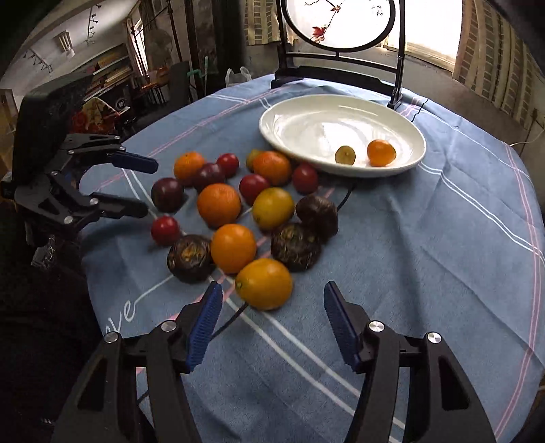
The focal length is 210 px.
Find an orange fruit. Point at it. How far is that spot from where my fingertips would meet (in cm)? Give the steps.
Where the fingertips would meet: at (275, 289), depth ≈ 12.9 cm
Orange fruit: at (233, 248), depth ≈ 15.6 cm
Ahead = object depth - fingertip depth = 15.6 - 12.9 = 2.7 cm
Right of the fingertips ≈ -3.1 cm
Down from the fingertips ≈ -2.4 cm
Distance = √(ahead² + right² + down²) = √(2.7² + (-3.1)² + (-2.4)²) = 4.8 cm
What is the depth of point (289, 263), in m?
0.16
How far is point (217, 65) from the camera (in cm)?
125.1
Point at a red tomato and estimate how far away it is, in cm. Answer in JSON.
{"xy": [165, 228], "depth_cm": 18.9}
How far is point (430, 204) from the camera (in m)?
0.20
